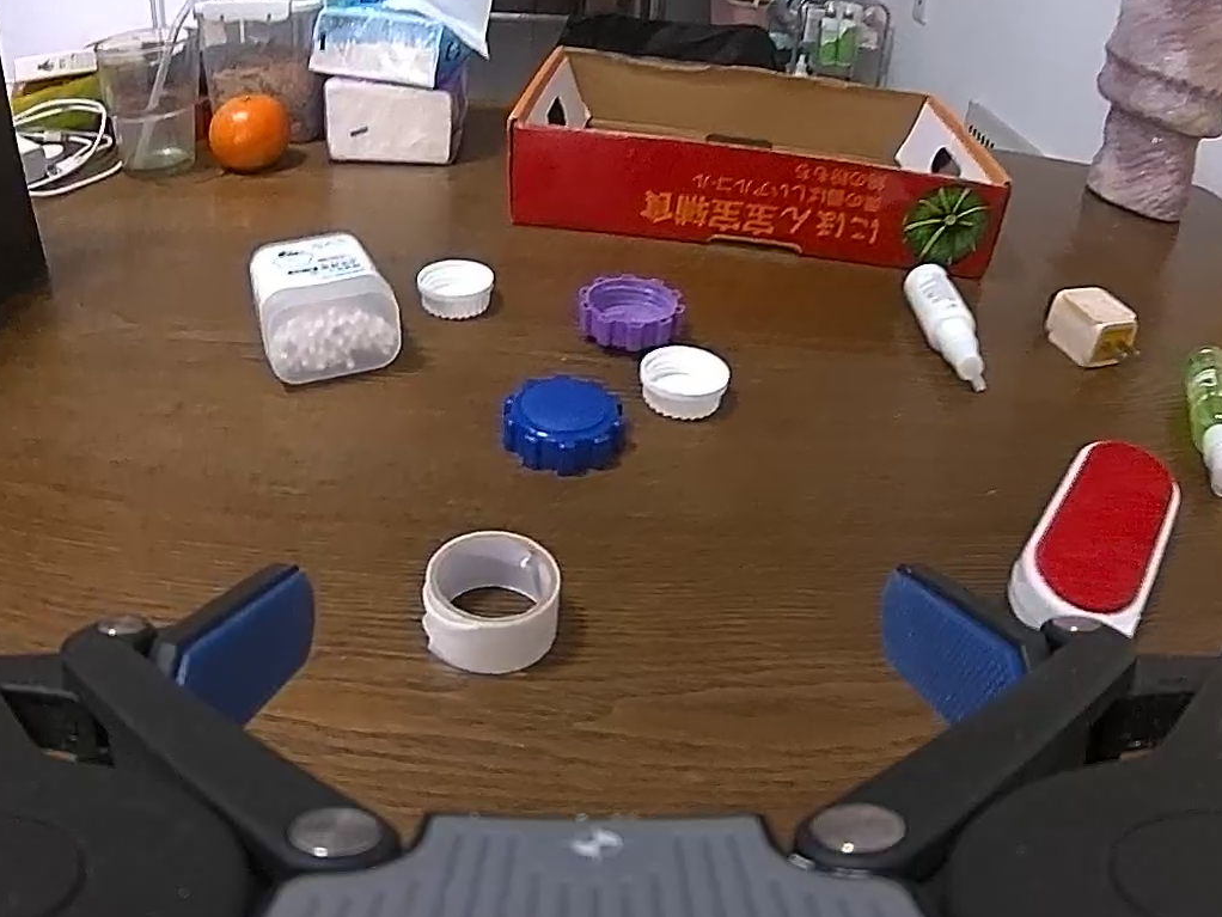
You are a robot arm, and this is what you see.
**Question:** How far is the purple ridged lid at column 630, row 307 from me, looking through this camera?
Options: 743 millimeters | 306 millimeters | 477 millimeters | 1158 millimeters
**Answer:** 477 millimeters

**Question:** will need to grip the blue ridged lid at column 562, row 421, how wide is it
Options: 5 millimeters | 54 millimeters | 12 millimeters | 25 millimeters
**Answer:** 54 millimeters

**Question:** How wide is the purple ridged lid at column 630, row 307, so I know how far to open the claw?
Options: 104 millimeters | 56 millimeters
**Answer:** 56 millimeters

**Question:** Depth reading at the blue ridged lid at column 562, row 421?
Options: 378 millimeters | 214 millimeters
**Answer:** 378 millimeters

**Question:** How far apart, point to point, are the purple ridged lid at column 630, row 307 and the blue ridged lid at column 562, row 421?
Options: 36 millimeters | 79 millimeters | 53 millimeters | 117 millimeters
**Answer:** 117 millimeters

